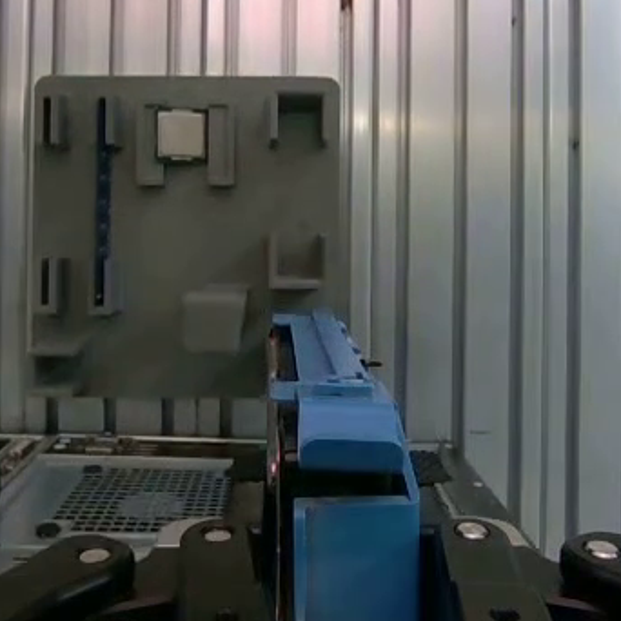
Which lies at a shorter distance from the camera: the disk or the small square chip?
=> the disk
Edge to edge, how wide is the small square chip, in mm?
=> 31 millimetres
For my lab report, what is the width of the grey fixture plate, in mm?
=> 215 millimetres
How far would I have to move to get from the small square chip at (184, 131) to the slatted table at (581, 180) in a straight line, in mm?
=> 277 millimetres
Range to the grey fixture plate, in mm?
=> 487 millimetres
